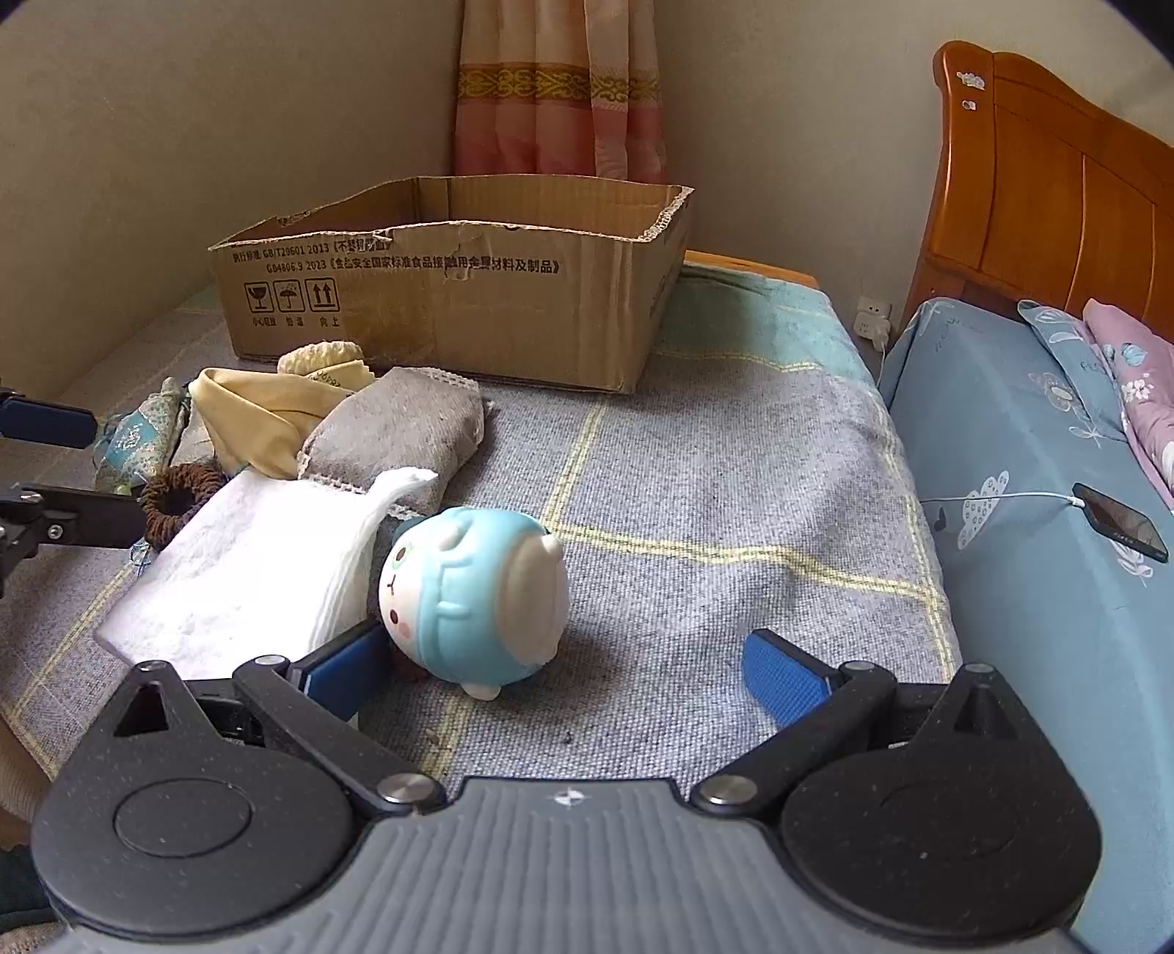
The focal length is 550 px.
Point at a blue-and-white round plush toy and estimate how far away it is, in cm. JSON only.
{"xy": [475, 594], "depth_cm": 10.7}
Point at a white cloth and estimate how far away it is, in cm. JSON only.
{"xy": [271, 568], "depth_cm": 15.5}
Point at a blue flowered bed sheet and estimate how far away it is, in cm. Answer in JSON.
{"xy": [1000, 409], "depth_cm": 56.1}
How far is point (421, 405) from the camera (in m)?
0.21
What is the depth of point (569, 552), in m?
0.18
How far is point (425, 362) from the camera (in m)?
0.26
